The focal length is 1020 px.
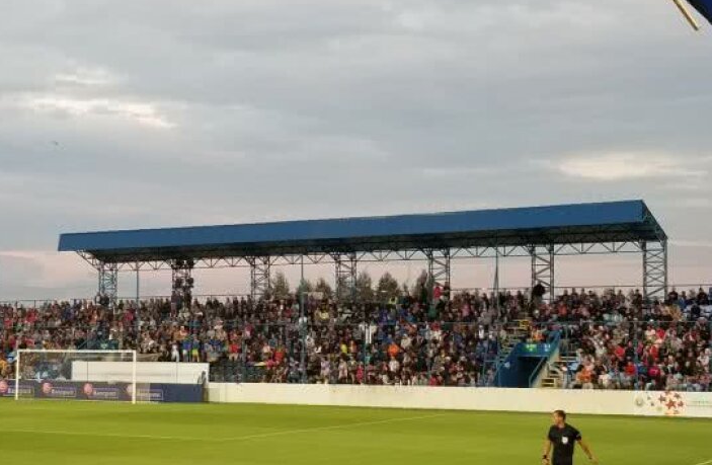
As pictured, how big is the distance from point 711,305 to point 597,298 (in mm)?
6077

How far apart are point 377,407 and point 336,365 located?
7.23m

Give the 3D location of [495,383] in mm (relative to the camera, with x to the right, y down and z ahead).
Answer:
(6847, 7399, 49572)

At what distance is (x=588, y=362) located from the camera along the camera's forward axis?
156ft

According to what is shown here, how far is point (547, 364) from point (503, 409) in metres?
5.28

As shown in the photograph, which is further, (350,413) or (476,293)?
(476,293)

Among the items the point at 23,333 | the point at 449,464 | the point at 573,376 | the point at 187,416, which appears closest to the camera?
the point at 449,464

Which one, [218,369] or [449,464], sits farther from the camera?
[218,369]

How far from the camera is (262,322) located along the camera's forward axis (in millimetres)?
60176

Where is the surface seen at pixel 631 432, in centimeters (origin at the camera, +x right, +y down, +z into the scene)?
(922, 668, 3379)

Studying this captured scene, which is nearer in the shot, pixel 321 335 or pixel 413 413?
pixel 413 413

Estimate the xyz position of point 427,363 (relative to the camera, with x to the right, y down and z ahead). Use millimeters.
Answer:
(3665, 6668, 51625)

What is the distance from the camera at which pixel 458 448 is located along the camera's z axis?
27896 millimetres

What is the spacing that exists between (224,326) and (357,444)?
34051 millimetres

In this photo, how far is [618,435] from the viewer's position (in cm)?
3251

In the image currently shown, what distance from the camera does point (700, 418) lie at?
40546 millimetres

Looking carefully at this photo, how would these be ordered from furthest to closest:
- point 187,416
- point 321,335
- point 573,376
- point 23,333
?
point 23,333
point 321,335
point 573,376
point 187,416

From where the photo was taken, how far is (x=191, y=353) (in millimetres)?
58942

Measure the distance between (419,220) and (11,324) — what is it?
34719 millimetres

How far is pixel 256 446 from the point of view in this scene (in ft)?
91.8

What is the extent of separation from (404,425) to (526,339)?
1731 centimetres

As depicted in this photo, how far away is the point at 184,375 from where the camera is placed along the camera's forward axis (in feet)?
178

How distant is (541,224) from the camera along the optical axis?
1861 inches
